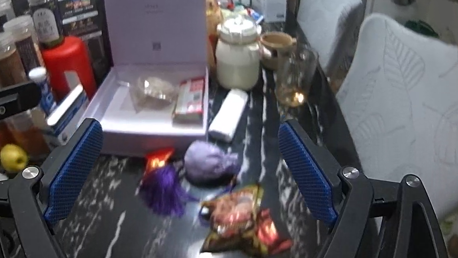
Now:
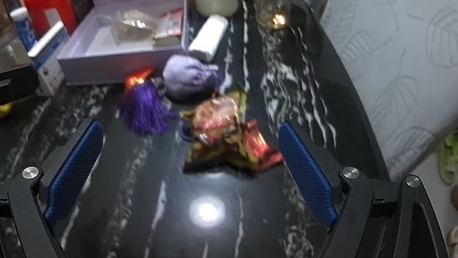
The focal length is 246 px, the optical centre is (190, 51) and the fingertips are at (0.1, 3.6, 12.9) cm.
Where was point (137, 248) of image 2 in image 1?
out of view
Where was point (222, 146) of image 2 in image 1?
[238, 238]
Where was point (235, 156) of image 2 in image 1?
[249, 246]
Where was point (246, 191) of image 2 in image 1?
out of view
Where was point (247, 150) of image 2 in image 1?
[259, 241]
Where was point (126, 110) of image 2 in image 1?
[146, 190]
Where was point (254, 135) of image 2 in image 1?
[266, 224]
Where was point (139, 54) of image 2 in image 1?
[161, 136]
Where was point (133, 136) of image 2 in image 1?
[153, 215]
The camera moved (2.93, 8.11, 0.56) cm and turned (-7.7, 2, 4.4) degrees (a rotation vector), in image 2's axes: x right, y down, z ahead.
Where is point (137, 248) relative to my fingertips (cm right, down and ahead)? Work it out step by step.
Same point in image 1: out of view, so can't triangulate
Depth by eye ≈ 18.2 cm
Right of the camera ≈ -5.3 cm
Down from the camera ≈ 19.5 cm
From the fingertips = (right, down, depth) − fingertips = (-5.3, 19.5, 18.2) − (0.1, 3.6, 12.9) = (-5.4, 15.9, 5.3) cm
Is that point where the fingertips would close? no
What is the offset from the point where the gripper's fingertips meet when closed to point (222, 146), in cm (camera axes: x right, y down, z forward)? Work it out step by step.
Same point in image 1: (238, 238)
Lens distortion: too large to triangulate
Depth by eye ≈ 24.7 cm
Right of the camera ≈ 3.4 cm
Down from the camera ≈ 10.0 cm
From the fingertips = (right, down, depth) − fingertips = (3.4, 10.0, 24.7) − (0.1, 3.6, 12.9) = (3.3, 6.4, 11.8) cm
Is that point where the fingertips would close? no
